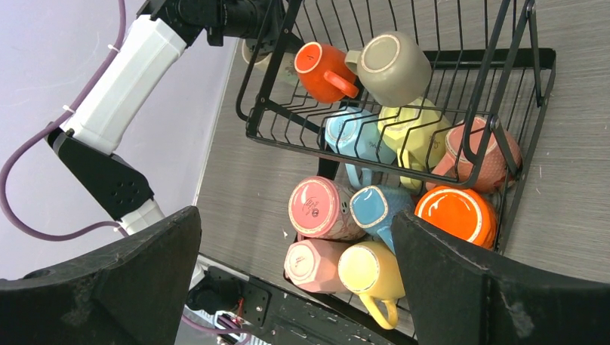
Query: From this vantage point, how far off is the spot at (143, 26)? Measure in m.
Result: 0.402 metres.
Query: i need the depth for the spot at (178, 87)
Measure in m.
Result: 0.876 metres.
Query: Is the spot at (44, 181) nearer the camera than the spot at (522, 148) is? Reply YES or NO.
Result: NO.
